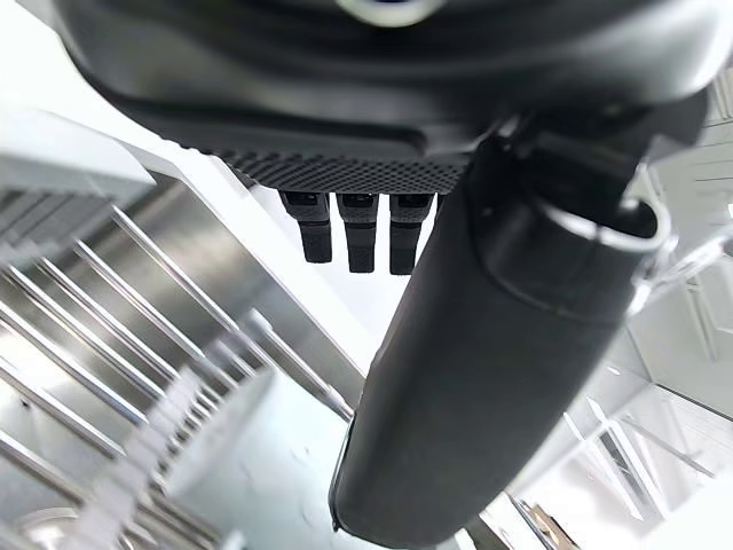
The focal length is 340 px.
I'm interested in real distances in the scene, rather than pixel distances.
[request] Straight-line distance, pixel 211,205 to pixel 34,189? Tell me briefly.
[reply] Close to 23.0 cm.
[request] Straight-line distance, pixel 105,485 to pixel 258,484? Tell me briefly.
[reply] Close to 7.4 cm.
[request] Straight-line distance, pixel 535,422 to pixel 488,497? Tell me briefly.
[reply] Close to 2.6 cm.
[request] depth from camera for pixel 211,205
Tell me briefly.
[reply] Around 35.0 cm.
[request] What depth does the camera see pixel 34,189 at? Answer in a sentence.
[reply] It's roughly 12.8 cm from the lens.
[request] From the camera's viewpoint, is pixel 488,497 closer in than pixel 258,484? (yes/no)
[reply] yes
